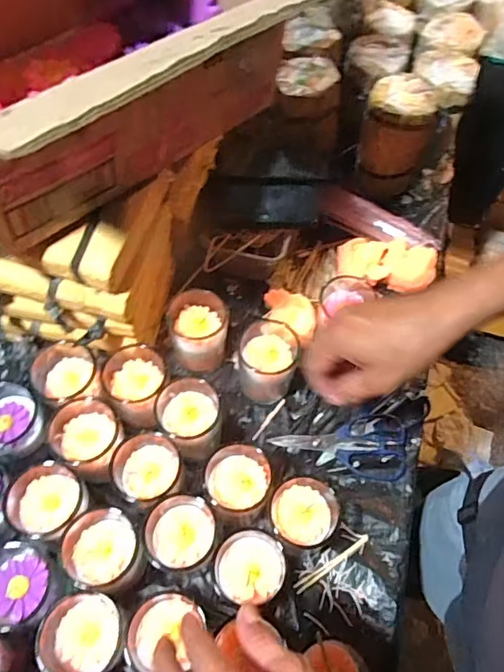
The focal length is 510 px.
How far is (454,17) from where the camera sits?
0.795 meters

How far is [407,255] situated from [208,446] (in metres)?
0.372

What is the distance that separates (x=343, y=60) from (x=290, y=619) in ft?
2.460

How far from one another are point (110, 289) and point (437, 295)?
304 millimetres

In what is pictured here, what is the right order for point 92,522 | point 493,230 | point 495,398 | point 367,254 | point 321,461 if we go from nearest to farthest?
point 92,522
point 321,461
point 367,254
point 495,398
point 493,230

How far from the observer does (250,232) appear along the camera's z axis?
0.691 metres

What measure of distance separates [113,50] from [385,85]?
1.185ft

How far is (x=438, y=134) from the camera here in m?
0.744

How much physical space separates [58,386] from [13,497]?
0.124 metres

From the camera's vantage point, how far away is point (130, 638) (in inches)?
17.49

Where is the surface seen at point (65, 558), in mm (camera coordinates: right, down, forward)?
(-178, 215, 481)

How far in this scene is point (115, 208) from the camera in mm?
503

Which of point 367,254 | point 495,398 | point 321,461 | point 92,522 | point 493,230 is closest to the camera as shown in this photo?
point 92,522

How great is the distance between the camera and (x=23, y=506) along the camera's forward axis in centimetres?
49.9

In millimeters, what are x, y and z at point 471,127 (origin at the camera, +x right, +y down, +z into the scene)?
(481, -453, 1121)

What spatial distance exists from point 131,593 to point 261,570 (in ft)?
0.484

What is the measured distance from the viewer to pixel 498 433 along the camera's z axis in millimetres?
1382

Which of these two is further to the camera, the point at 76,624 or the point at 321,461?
the point at 321,461

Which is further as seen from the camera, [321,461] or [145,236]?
[321,461]

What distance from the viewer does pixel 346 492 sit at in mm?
585

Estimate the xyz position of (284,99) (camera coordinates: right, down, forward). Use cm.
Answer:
(4.5, -32.0, 71.0)

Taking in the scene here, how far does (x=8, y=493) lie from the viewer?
1.653 ft

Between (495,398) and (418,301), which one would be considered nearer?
(418,301)
